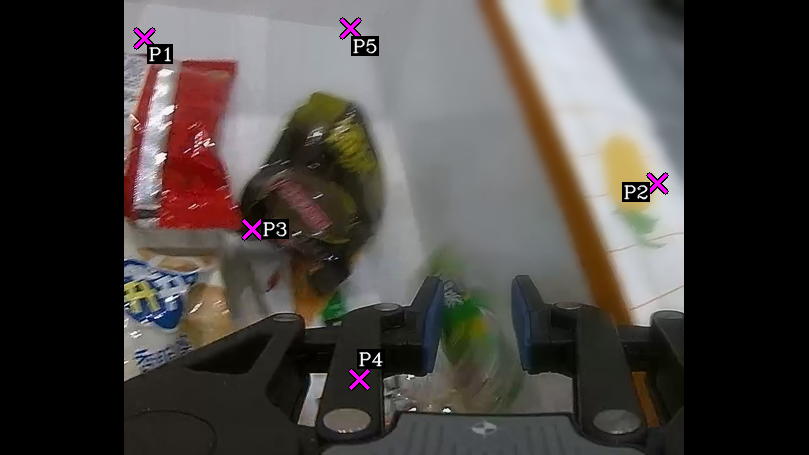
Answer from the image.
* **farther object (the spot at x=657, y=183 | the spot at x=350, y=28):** the spot at x=657, y=183
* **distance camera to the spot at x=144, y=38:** 8 inches
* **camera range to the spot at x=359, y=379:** 3 inches
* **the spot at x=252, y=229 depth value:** 8 inches
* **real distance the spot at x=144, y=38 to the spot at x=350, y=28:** 5 inches
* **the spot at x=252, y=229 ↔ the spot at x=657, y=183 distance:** 14 inches
